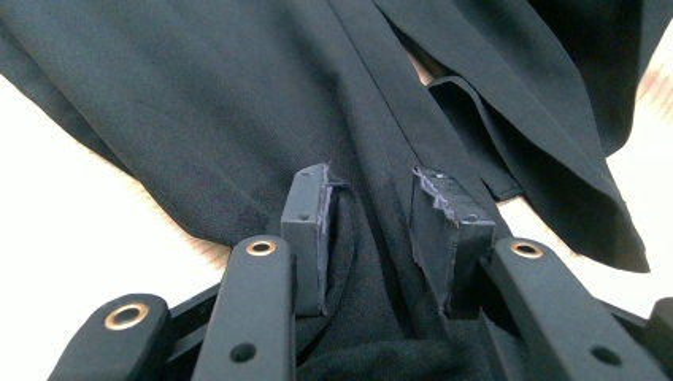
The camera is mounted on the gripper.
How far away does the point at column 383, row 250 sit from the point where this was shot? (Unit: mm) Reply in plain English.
I'd estimate 111 mm.

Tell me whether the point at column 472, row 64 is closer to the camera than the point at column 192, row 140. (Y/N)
N

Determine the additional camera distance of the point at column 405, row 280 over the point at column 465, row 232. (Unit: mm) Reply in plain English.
Around 34 mm deeper.

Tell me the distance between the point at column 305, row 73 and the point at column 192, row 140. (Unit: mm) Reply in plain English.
Approximately 58 mm.

